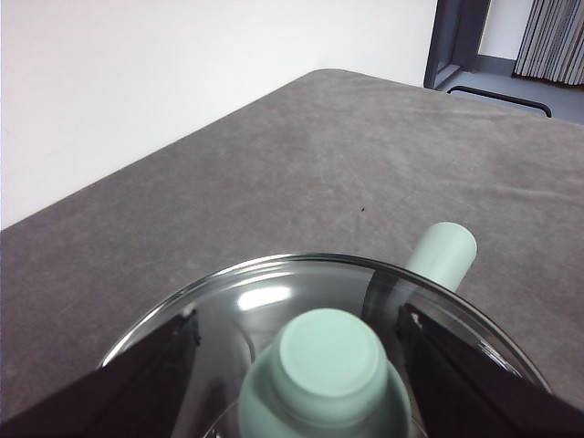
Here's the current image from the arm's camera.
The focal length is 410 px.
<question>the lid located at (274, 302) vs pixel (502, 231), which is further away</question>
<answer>I'd go with pixel (502, 231).</answer>
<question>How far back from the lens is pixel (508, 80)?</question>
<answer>288.8 cm, roughly.</answer>
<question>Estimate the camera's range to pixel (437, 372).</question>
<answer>Close to 9.4 cm.</answer>
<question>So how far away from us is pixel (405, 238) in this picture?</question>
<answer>Somewhere near 41.9 cm.</answer>
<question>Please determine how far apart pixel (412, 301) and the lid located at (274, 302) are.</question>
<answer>About 6.2 cm, straight-line.</answer>
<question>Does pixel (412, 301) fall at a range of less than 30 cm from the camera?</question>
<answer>yes</answer>
